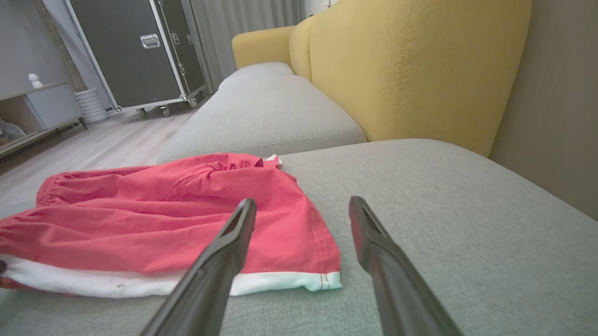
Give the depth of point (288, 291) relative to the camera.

~17.2 cm

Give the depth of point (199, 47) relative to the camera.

~302.1 cm

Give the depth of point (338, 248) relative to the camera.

~20.3 cm

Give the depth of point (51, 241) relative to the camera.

~18.8 cm

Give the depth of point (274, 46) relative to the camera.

~239.3 cm

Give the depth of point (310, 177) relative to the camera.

~31.3 cm

